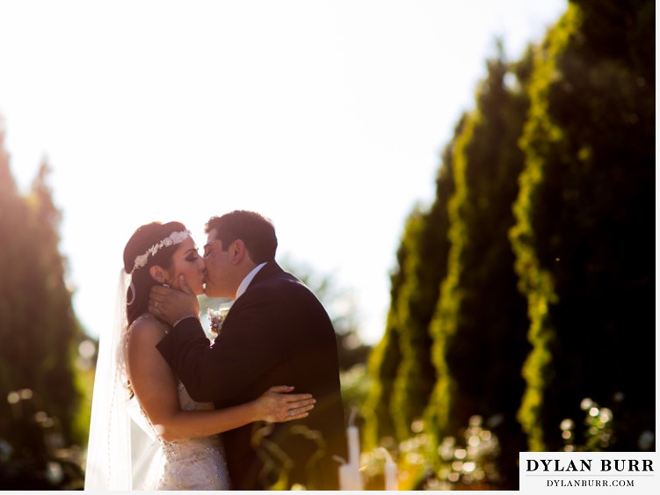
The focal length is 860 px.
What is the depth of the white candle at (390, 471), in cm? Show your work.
Endpoints: (385, 448), (391, 490)
True size ≈ 25.9 cm
Apparent size = √((391 - 385)² + (490 - 448)²) = 42 px
Distance = focal length · true size / apparent size = 860 · 25.9 / 42 = 530.3 cm
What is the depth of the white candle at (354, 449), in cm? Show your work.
Endpoints: (353, 425), (355, 466)
True size ≈ 26.3 cm
Apparent size = √((355 - 353)² + (466 - 425)²) = 41 px
Distance = focal length · true size / apparent size = 860 · 26.3 / 41 = 551.7 cm
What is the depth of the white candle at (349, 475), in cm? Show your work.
Endpoints: (348, 463), (348, 490)
True size ≈ 15.7 cm
Apparent size = 490 - 463 = 27 px
Distance = focal length · true size / apparent size = 860 · 15.7 / 27 = 500.1 cm
